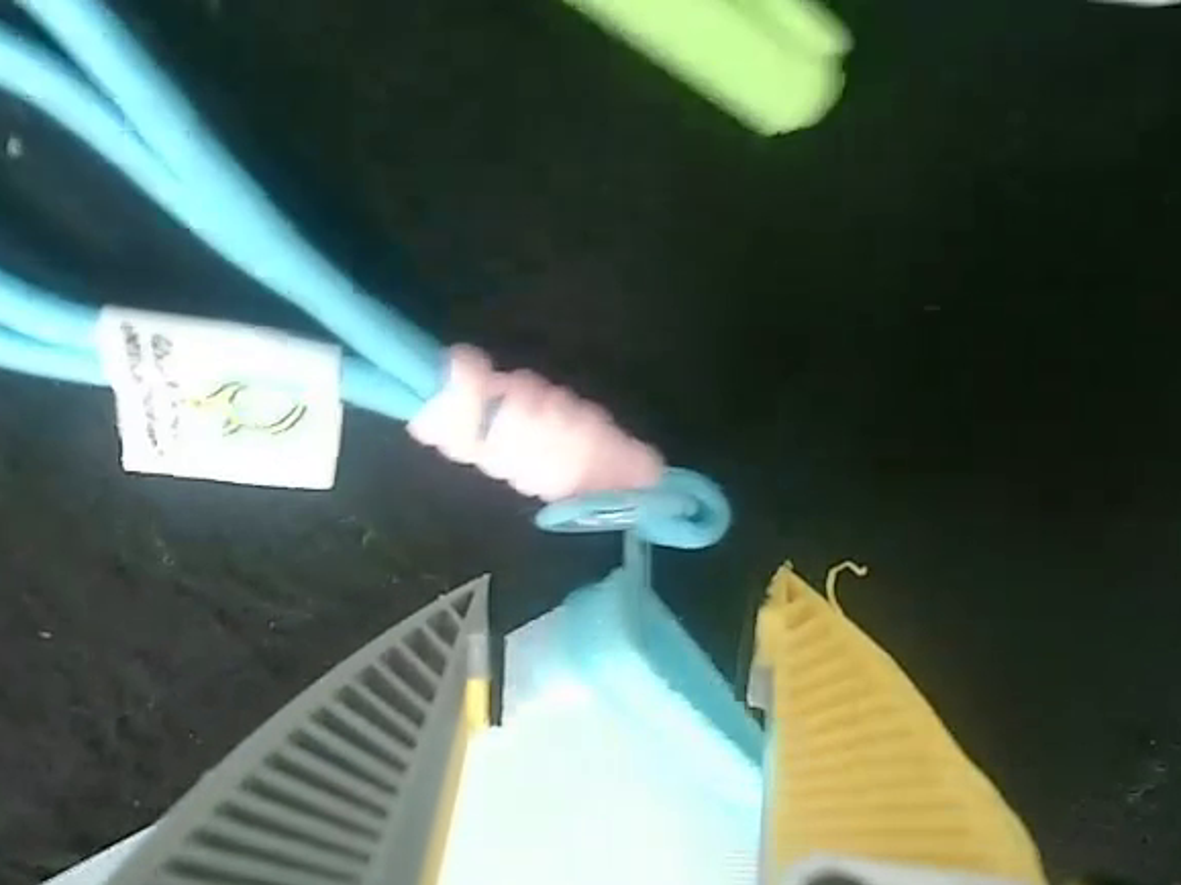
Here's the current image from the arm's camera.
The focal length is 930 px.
true distance the white tag @ (215, 400) to the pink knot @ (523, 439) = 4.7 cm.
depth reading for the white tag @ (215, 400) = 14.1 cm.
depth reading for the pink knot @ (523, 439) = 14.7 cm.
width across the white tag @ (215, 400) = 3.3 cm.
